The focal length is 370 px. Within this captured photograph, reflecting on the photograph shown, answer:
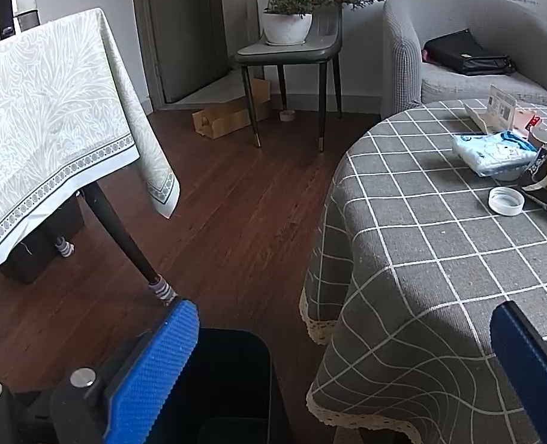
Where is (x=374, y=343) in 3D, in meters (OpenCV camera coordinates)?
(0.071, 0.090, 0.253)

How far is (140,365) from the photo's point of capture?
0.082 metres

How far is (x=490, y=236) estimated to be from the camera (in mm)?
241

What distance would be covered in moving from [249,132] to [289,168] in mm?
466

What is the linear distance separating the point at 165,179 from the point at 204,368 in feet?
1.200

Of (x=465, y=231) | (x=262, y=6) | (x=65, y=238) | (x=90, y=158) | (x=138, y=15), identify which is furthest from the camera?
(x=138, y=15)

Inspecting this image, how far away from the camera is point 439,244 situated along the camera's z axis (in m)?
0.245

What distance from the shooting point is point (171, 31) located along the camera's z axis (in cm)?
227.4

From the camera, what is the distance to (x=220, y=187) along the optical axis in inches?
55.42

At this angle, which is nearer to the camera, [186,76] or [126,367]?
[126,367]

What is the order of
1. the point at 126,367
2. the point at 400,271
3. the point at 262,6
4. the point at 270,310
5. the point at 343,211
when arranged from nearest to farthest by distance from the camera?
the point at 126,367, the point at 400,271, the point at 343,211, the point at 270,310, the point at 262,6

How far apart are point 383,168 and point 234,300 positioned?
0.679 metres

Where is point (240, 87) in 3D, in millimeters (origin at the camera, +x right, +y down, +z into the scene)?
(-260, -965, 2548)

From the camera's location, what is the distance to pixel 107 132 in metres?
0.583

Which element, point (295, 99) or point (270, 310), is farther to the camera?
point (295, 99)

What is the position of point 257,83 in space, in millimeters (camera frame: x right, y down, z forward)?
(-107, -742, 1901)

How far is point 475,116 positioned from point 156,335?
437 mm

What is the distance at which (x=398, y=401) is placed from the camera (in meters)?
0.314

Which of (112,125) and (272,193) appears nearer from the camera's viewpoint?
(112,125)

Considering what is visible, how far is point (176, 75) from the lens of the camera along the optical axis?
2441 millimetres

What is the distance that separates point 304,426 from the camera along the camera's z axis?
2.081ft

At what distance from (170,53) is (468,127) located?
2.415 metres

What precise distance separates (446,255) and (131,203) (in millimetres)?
1367
